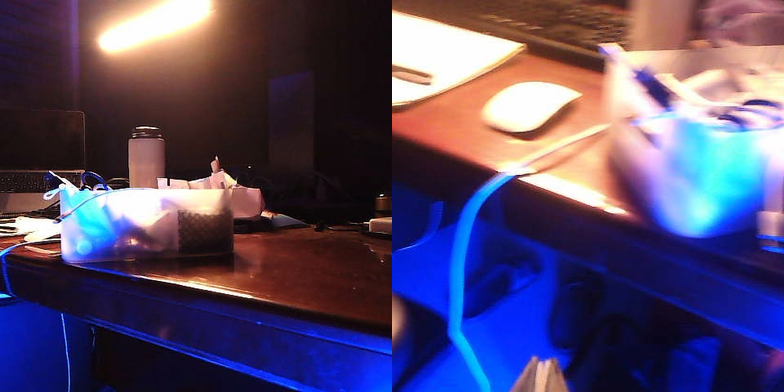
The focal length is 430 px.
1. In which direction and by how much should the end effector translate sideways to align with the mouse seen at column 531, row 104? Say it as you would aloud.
Left: two inches.
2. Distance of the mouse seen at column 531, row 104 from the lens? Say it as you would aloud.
Seventeen inches.
